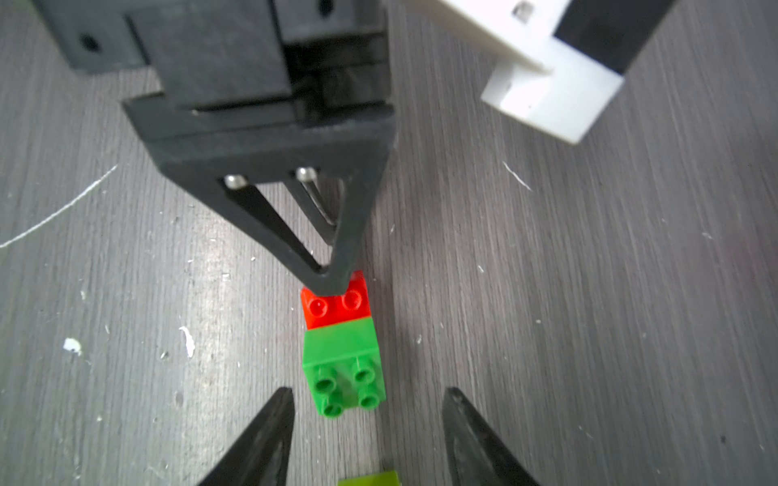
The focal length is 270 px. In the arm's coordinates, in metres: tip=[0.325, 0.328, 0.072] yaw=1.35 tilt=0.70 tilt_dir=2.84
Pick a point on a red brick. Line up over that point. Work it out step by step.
Red brick: at (335, 312)
Spot straight below the gripper: (374, 386)
Error right in the image ~ -0.018 m
Error up in the image ~ 0.028 m
Image right, in the arm's axes = (cos(yaw), sin(yaw)) = (cos(1.35), sin(1.35)) = (0.219, 0.976)
Image up, in the arm's axes = (-sin(yaw), cos(yaw)) = (-0.976, 0.219)
Move = error right * image right + error up * image up = -0.018 * (0.219, 0.976) + 0.028 * (-0.976, 0.219) = (-0.031, -0.011) m
Target = tip + move = (0.325, 0.328) + (-0.031, -0.011) = (0.294, 0.317) m
Length of the move = sqrt((-0.031)**2 + (-0.011)**2) = 0.033 m
Lined up already (within 0.02 m)? 0.033 >= 0.02, so no
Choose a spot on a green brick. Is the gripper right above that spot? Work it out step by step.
Green brick: at (342, 362)
Spot straight below the gripper: (374, 386)
Error right in the image ~ -0.013 m
Error up in the image ~ 0.009 m
Image right, in the arm's axes = (cos(yaw), sin(yaw)) = (cos(1.35), sin(1.35)) = (0.219, 0.976)
Image up, in the arm's axes = (-sin(yaw), cos(yaw)) = (-0.976, 0.219)
Move = error right * image right + error up * image up = -0.013 * (0.219, 0.976) + 0.009 * (-0.976, 0.219) = (-0.012, -0.011) m
Target = tip + move = (0.325, 0.328) + (-0.012, -0.011) = (0.313, 0.317) m
Length of the move = sqrt((-0.012)**2 + (-0.011)**2) = 0.016 m
Lined up (within 0.02 m)? 0.016 < 0.02, so yes
